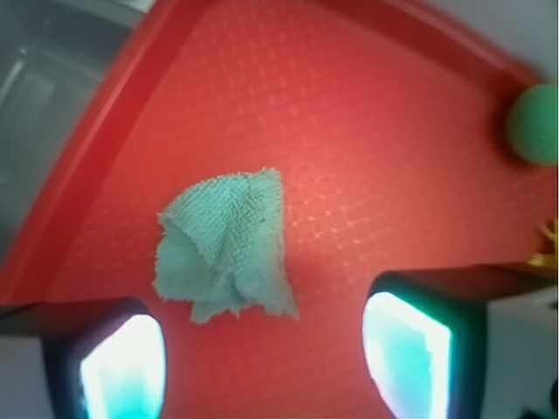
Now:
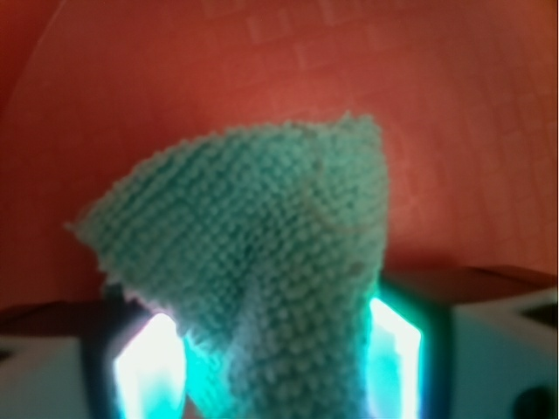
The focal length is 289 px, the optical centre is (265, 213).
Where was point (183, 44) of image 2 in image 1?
[198, 137]
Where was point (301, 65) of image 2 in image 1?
[250, 144]
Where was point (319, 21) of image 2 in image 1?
[258, 124]
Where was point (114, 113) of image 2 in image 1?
[166, 167]
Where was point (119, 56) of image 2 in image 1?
[168, 142]
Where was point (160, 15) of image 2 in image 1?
[187, 124]
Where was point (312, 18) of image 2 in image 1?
[254, 123]
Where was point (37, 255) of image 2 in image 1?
[125, 235]
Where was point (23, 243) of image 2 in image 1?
[118, 229]
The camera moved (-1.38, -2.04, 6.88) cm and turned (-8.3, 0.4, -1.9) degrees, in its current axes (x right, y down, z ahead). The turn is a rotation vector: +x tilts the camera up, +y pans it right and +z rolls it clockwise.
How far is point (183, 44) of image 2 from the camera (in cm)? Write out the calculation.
Match in image 1: (198, 137)
Lens distortion: too large to triangulate
Depth by eye ≈ 5.8 cm
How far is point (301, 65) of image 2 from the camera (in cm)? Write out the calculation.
Match in image 1: (250, 144)
Lens distortion: small
Without the rotation = (250, 144) rotated by (8.3, -0.4, 1.9) degrees = (250, 97)
Disparity in x = 250 − 301 = -51 px
Pixels from centre = 250 − 265 = -15 px
Depth = (focal length × move right − pixels from centre × move ahead) / disparity = (289 × (-1.38) − (-15) × 6.88) / (-51) = (-398.82 − (-103.2)) / (-51) = -295.62 / (-51) = 5.8 cm
